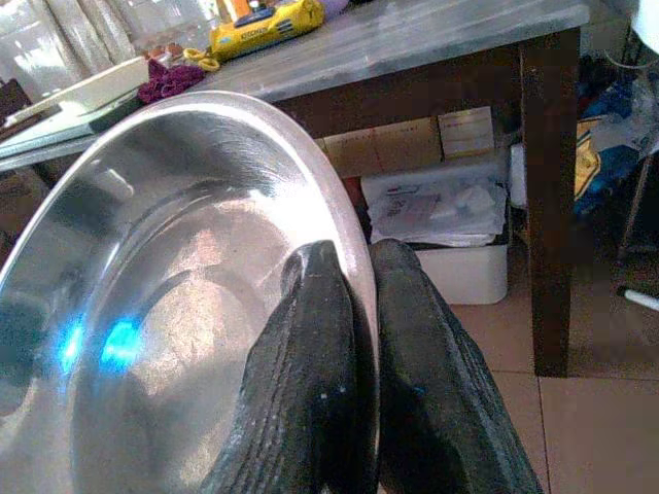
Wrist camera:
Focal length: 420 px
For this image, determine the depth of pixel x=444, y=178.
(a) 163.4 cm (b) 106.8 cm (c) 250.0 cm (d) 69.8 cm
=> b
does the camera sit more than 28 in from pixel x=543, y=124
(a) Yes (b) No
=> b
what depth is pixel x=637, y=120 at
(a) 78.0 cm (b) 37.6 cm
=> a
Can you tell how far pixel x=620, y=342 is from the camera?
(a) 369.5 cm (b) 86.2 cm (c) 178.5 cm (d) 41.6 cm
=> b
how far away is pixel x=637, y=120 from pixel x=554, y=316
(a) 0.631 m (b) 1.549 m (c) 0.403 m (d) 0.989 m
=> c
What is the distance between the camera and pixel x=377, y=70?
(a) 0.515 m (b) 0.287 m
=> a
